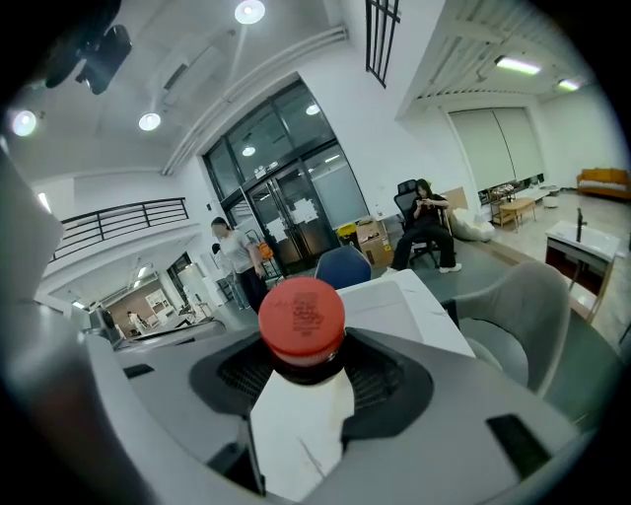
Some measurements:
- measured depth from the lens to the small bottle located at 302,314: 0.10 metres
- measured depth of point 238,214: 3.88 metres
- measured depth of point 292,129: 2.77 metres
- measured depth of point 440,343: 0.24 metres
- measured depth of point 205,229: 3.82 metres
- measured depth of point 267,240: 3.76 metres
